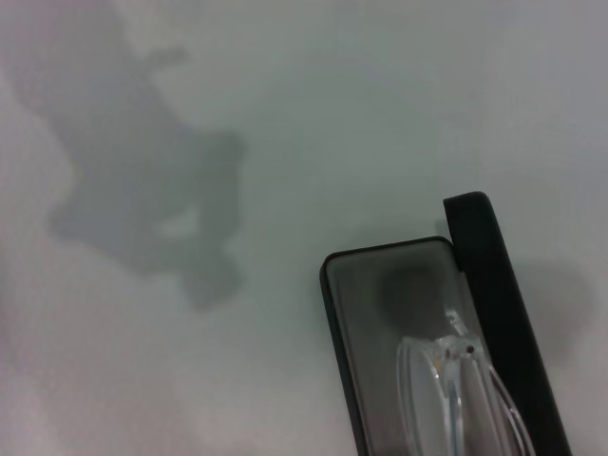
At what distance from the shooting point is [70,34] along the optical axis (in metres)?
0.311

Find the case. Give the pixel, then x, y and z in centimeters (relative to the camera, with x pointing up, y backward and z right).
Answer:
(389, 332), at (-4.8, -26.6, 3.7)

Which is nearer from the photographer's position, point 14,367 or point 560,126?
point 14,367

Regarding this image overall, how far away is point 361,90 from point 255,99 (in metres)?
0.060

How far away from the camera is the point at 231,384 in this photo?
0.860 feet

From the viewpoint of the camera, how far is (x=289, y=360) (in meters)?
0.270

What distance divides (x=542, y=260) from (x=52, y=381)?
24.4cm

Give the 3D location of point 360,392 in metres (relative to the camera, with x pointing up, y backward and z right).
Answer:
(-0.072, -0.257, 0.022)

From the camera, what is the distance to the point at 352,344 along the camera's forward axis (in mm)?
263

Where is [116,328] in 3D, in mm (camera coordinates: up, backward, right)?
(-45, -262, -88)

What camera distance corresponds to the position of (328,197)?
300 mm

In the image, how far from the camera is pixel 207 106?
1.014 ft

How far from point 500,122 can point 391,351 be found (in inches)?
5.91

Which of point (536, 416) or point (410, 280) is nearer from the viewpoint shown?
point (536, 416)

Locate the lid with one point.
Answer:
(499, 314)

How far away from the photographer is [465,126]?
32.4 cm

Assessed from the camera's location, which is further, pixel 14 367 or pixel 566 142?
pixel 566 142

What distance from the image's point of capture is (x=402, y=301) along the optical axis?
0.888 ft

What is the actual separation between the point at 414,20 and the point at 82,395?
269 millimetres
